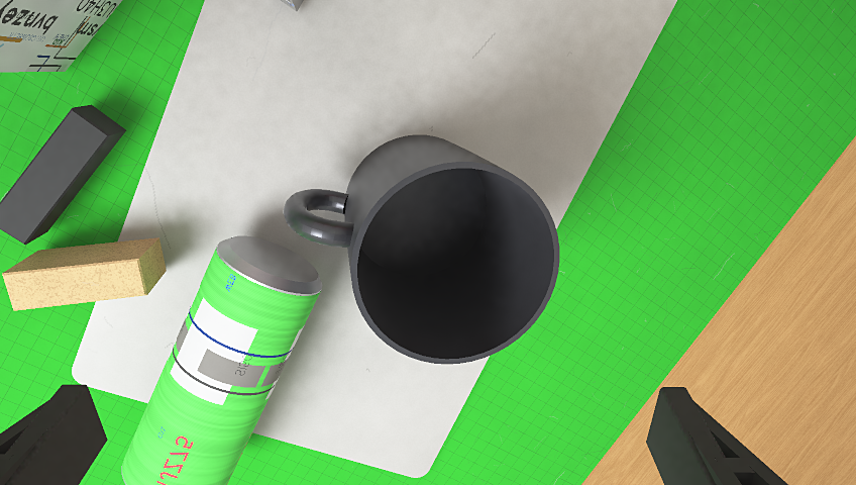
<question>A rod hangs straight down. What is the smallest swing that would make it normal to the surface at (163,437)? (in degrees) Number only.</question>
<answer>31</answer>
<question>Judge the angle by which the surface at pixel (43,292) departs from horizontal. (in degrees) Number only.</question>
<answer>0</answer>
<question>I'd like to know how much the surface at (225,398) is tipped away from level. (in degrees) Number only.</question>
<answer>10</answer>
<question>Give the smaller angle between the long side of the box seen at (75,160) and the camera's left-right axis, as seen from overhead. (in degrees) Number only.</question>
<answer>48</answer>
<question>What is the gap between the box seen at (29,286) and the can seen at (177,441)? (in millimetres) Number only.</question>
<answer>19</answer>
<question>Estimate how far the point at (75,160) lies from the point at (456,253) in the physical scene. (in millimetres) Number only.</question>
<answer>188</answer>
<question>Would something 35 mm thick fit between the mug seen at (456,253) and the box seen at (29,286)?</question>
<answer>Yes</answer>
